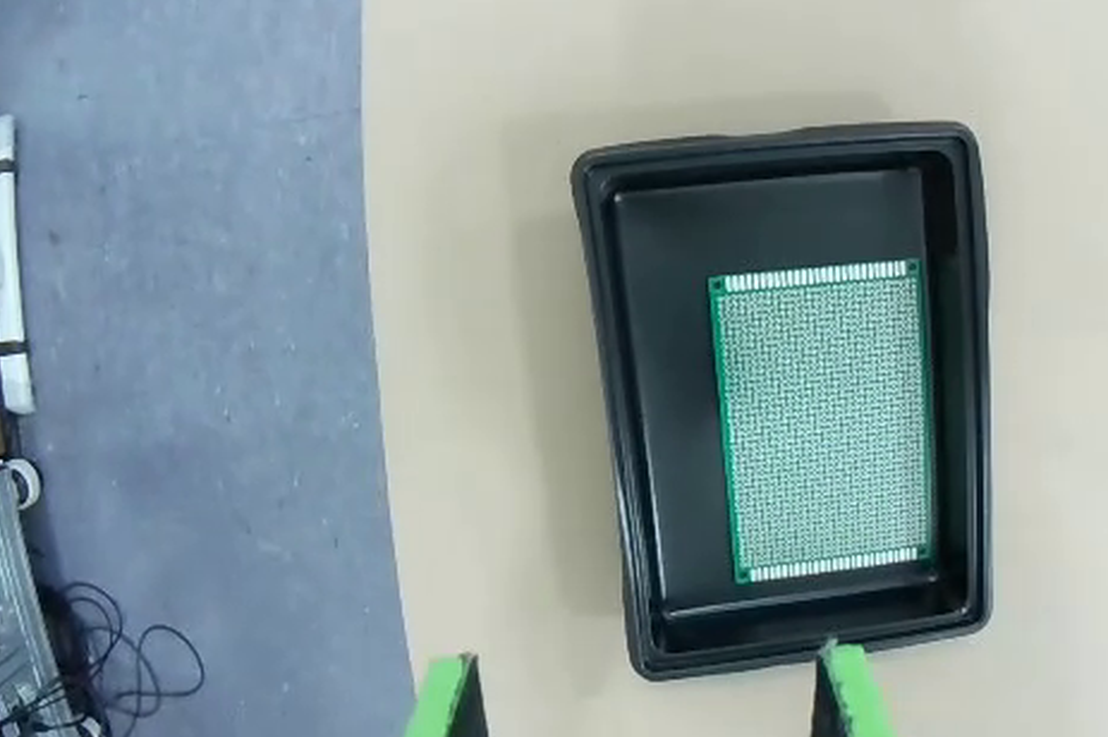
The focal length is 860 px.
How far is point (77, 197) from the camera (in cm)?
110.2
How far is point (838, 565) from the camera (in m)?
0.34
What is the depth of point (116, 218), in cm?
111.4
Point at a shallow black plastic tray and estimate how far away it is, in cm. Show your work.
Location: (678, 211)
Endpoints: (608, 416), (988, 370)
Size in pixels = √((988 − 608)² + (416 − 370)²) = 383 px
Physical size ≈ 13.4 cm
Depth = focal length × physical size / size in pixels = 860 × 13.4 / 383 = 30.1 cm
